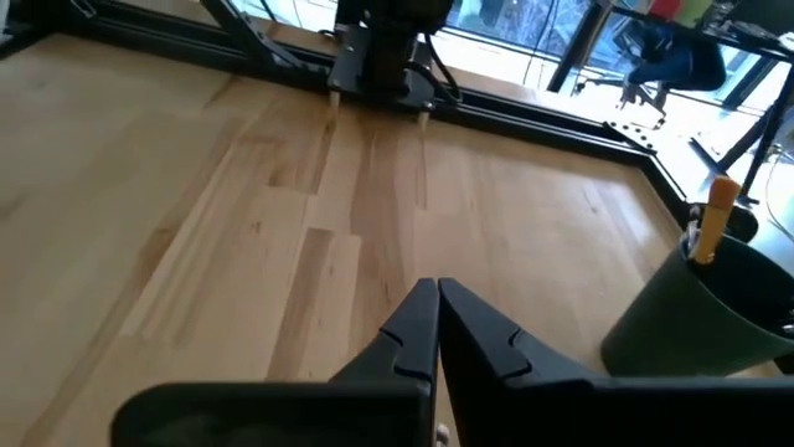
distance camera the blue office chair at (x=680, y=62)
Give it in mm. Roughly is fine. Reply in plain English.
Approximately 2601 millimeters.
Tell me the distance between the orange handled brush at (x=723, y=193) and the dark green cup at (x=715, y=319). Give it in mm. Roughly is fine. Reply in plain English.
Straight line: 74 millimeters.
